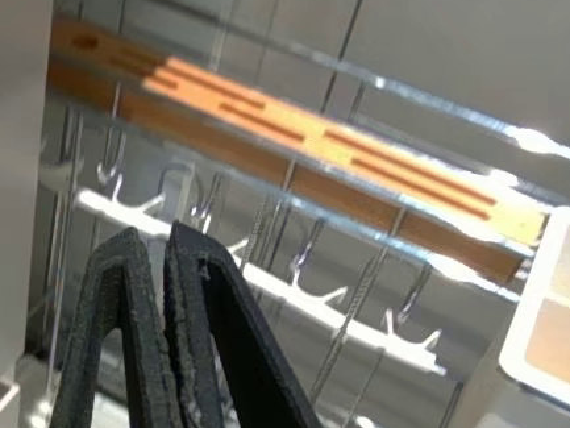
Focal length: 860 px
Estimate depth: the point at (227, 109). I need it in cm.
About 56.9 cm
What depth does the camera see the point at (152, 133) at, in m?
About 0.587 m
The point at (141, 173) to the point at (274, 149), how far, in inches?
About 4.0 in
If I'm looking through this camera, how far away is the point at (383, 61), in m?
About 0.750 m
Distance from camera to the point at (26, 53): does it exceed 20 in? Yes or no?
No
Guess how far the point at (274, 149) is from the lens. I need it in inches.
About 22.1 in
